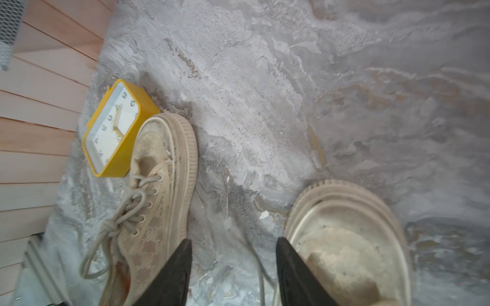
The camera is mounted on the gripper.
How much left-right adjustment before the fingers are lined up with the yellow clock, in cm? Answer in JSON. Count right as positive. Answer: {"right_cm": -18.3}
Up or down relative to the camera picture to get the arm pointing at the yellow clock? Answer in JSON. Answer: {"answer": "up"}
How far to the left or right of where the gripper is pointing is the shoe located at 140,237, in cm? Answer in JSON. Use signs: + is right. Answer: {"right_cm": -10.6}
